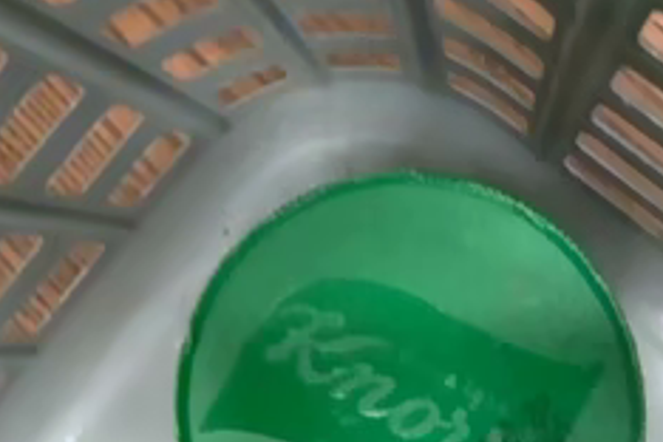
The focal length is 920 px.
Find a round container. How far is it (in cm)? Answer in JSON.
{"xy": [415, 398], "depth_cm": 13.4}
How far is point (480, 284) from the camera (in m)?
0.137
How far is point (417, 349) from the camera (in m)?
0.136
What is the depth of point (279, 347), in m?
0.138
